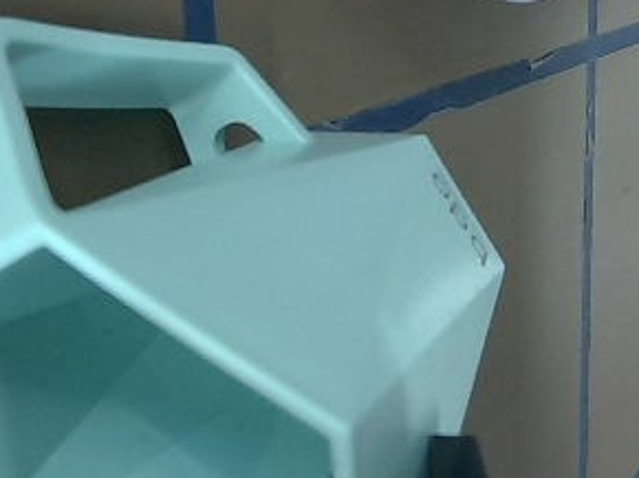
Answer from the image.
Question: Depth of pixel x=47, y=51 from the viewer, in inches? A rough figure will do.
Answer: about 7in

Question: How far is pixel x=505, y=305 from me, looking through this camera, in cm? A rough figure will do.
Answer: about 37cm

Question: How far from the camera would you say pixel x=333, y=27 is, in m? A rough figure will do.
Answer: about 0.26m

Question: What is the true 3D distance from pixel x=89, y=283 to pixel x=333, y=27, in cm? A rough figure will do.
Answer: about 12cm

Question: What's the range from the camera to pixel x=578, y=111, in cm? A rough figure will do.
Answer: about 41cm

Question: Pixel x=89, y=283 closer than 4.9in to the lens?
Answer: no

